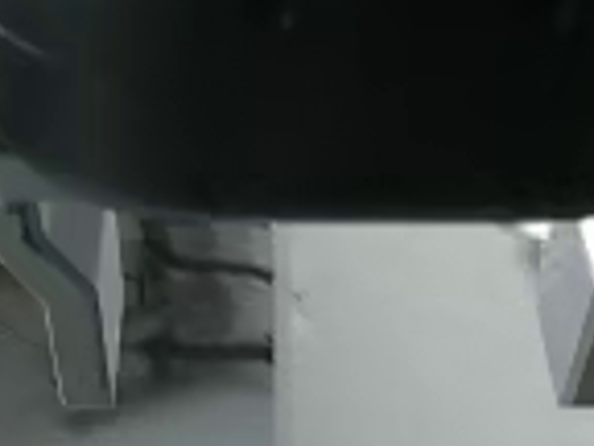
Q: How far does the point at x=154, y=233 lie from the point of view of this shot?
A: Around 2.20 m
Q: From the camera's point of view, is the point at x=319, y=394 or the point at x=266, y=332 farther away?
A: The point at x=266, y=332
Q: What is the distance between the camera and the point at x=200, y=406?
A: Around 2.25 m
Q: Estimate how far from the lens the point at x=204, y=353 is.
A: Around 2.26 m
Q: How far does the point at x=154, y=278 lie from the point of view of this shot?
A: Around 2.23 m
